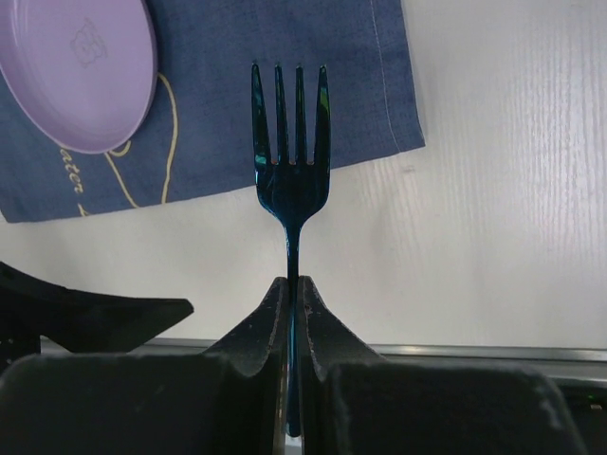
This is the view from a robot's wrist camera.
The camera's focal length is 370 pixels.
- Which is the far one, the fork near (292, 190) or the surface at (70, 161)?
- the surface at (70, 161)
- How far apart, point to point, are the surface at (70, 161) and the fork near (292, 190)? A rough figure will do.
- 16in
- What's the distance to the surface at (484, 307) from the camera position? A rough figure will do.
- 13in
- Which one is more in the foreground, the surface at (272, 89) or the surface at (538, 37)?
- the surface at (538, 37)
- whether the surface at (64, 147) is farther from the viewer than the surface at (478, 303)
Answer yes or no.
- yes
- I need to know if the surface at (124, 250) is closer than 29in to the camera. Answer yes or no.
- yes
